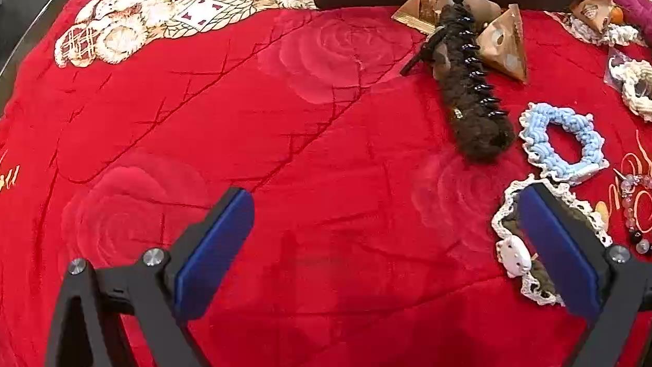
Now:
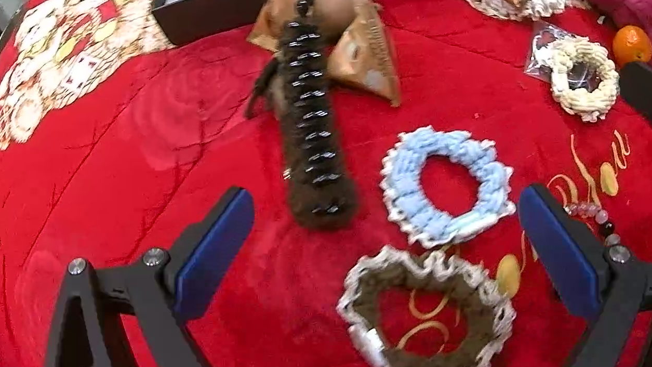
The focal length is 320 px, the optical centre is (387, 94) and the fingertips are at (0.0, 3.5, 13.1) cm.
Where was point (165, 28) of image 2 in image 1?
out of view
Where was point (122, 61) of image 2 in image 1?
[257, 10]
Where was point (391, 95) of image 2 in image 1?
[522, 75]
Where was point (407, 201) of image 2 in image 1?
[541, 147]
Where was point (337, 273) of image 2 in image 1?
[489, 197]
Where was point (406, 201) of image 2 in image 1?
[540, 147]
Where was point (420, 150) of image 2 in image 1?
[546, 114]
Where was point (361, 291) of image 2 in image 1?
[514, 208]
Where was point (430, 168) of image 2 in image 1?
[550, 129]
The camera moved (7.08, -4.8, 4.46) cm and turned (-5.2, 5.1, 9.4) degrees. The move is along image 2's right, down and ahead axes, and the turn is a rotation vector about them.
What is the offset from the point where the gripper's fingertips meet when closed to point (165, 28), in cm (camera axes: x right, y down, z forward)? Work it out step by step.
In image 1: out of view, so can't triangulate
Depth ≈ 19.4 cm
Right of the camera ≈ -16.6 cm
Down from the camera ≈ -4.9 cm
Offset = (right, down, depth) − fingertips = (-16.6, -4.9, 19.4) − (0.0, 3.5, 13.1) = (-16.6, -8.4, 6.3) cm
Would closing now pinch that exact spot? no
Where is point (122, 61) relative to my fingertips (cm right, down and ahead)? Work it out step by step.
In image 1: (257, 10)
Lens distortion: too large to triangulate
Depth ≈ 19.8 cm
Right of the camera ≈ -22.2 cm
Down from the camera ≈ -2.7 cm
Offset = (right, down, depth) − fingertips = (-22.2, -2.7, 19.8) − (0.0, 3.5, 13.1) = (-22.2, -6.2, 6.7) cm
Would closing now pinch that exact spot? no
